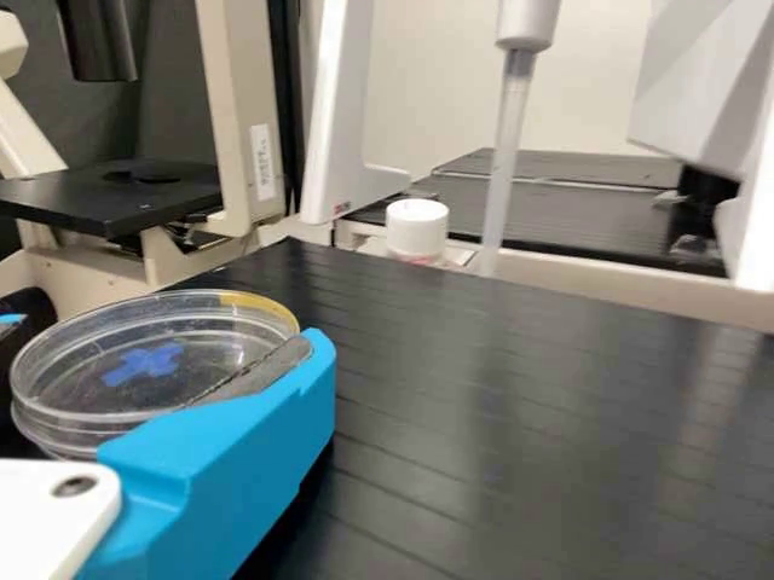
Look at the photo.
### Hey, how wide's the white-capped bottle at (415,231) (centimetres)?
About 4.2 cm.

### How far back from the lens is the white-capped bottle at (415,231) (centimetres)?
About 35.7 cm from the camera.

